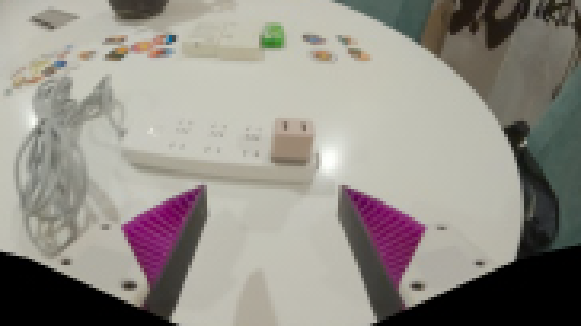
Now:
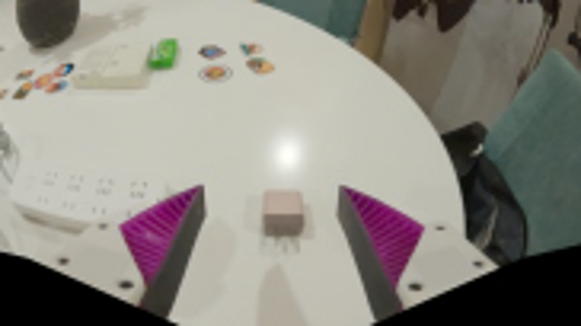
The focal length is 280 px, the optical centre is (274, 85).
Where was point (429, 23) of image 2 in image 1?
[479, 40]
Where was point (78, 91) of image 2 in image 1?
[188, 57]
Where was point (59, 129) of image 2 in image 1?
[174, 88]
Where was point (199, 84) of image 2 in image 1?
[310, 63]
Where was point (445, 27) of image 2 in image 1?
[492, 44]
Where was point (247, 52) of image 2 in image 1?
[345, 43]
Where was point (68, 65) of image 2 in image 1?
[169, 36]
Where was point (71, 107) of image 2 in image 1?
[185, 70]
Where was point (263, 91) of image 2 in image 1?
[366, 74]
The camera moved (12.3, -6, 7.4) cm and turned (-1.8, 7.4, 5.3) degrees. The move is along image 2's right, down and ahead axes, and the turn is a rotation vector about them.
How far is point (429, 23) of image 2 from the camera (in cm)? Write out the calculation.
Same point in image 1: (479, 40)
Lens distortion: too large to triangulate
Depth ≈ 110.3 cm
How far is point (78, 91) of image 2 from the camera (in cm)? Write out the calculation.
Same point in image 1: (188, 57)
Lens distortion: too large to triangulate
Depth ≈ 41.9 cm
